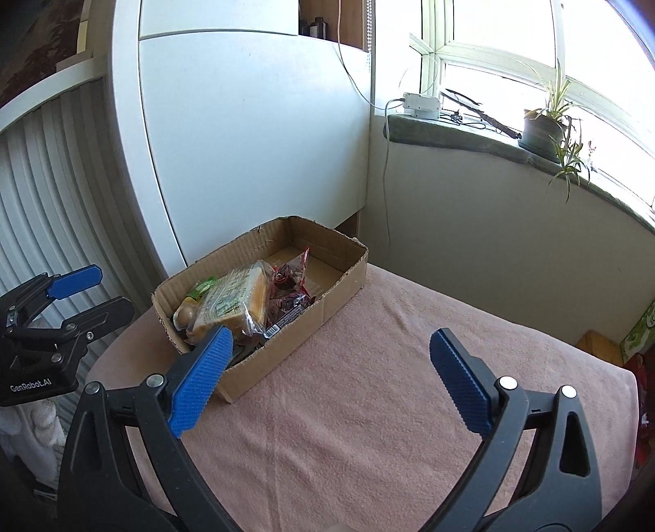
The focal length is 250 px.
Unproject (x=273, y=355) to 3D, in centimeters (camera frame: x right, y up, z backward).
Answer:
(-5.6, -9.9, -24.1)

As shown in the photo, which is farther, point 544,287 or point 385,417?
point 544,287

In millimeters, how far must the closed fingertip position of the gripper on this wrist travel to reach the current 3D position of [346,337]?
179

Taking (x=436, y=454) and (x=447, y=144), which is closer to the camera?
(x=436, y=454)

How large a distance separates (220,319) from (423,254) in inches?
26.91

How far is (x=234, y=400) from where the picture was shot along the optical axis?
0.731 feet

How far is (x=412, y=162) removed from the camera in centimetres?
66.5

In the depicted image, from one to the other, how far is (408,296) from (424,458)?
0.22 meters

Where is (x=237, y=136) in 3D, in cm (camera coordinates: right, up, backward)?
(-15.1, 20.3, -36.3)

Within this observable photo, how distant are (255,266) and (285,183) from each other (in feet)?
0.86

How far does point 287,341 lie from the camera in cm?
25.0

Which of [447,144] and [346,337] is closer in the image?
[346,337]

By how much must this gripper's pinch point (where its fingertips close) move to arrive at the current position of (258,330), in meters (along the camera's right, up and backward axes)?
(-0.073, -0.038, -0.116)

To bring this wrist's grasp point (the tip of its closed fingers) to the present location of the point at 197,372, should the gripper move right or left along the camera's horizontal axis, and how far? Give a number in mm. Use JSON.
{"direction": "left", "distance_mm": 48}

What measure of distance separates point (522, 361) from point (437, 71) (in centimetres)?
138.8

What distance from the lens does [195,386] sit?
7.2cm

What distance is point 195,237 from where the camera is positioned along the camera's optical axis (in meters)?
0.37

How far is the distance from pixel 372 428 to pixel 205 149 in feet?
1.39

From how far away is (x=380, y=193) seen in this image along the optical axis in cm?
77.5

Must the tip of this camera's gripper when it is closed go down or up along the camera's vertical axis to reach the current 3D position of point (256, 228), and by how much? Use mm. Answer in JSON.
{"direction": "up", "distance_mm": 83}

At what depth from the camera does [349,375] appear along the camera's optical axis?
256 mm

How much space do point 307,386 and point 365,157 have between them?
26.79 inches

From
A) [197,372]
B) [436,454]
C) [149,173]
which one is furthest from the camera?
[149,173]

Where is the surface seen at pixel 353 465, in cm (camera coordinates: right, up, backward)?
(2.3, -19.0, -17.3)

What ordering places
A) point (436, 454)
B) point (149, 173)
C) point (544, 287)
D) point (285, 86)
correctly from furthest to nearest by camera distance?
point (544, 287) → point (285, 86) → point (149, 173) → point (436, 454)

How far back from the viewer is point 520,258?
577 millimetres

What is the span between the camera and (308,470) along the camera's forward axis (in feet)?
0.56
